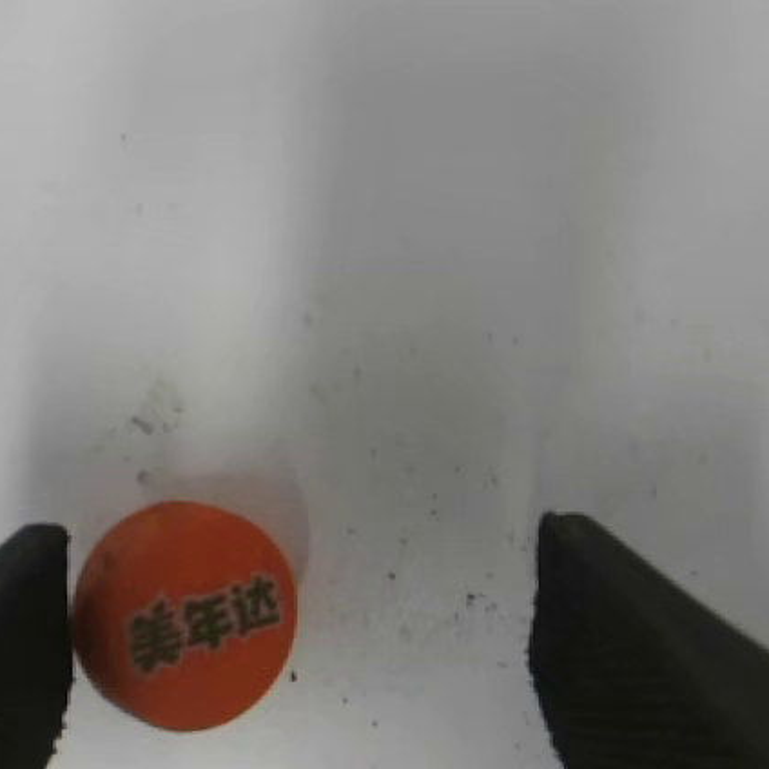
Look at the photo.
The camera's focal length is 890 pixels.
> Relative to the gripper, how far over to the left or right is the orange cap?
16mm to the left.
